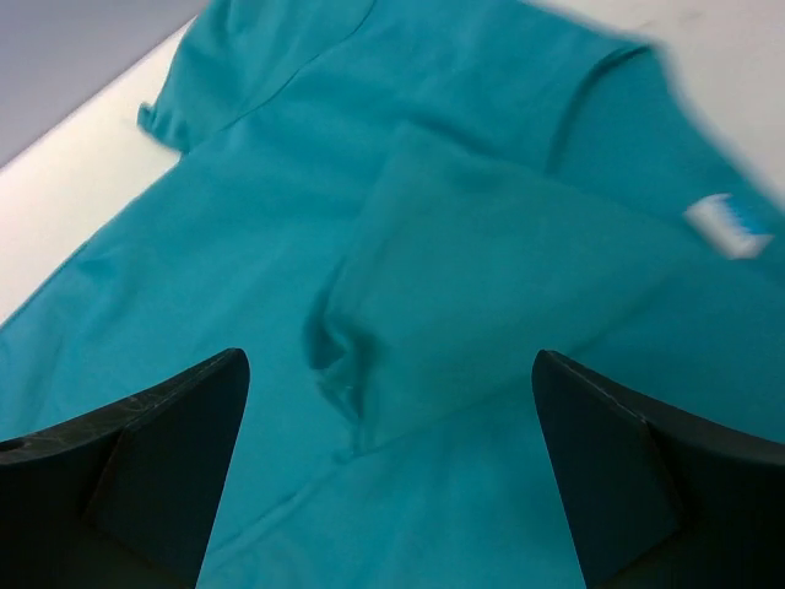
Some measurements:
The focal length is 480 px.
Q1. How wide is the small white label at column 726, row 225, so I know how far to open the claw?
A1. 2 cm

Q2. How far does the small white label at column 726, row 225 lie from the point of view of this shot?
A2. 19 cm

